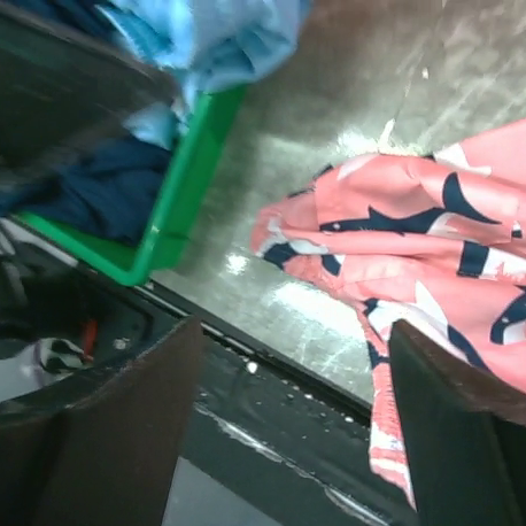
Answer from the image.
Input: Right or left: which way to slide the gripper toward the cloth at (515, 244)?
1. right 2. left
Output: 1. right
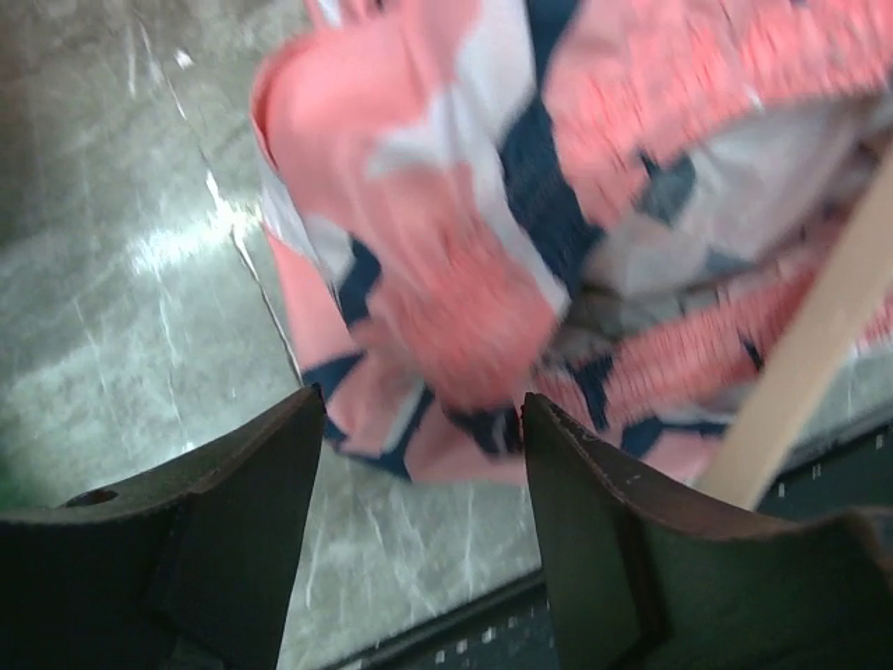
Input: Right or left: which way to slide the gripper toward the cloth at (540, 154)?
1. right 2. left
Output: 1. right
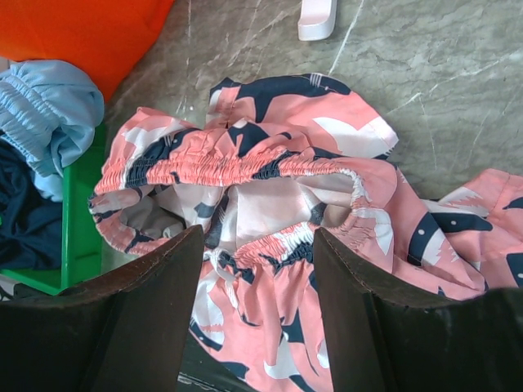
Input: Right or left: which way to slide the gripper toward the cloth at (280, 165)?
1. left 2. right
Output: 2. right
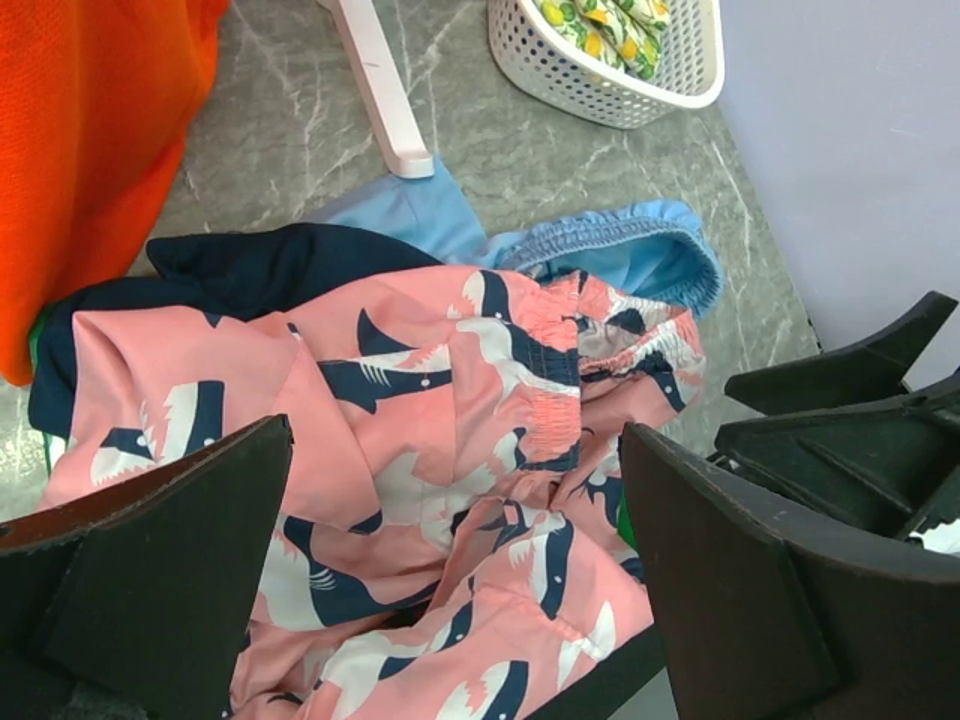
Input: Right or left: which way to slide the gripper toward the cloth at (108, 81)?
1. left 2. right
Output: 1. left
